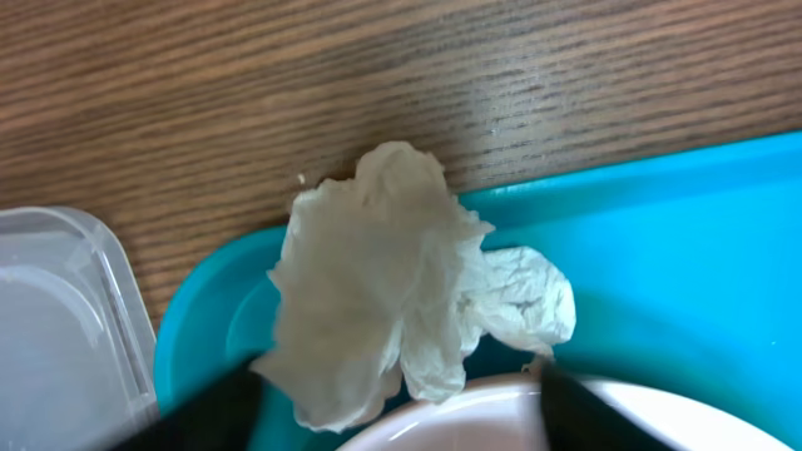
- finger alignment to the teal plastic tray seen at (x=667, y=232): Right: 82 mm, up: 16 mm
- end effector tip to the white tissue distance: 20 mm
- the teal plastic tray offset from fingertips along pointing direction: 39 mm
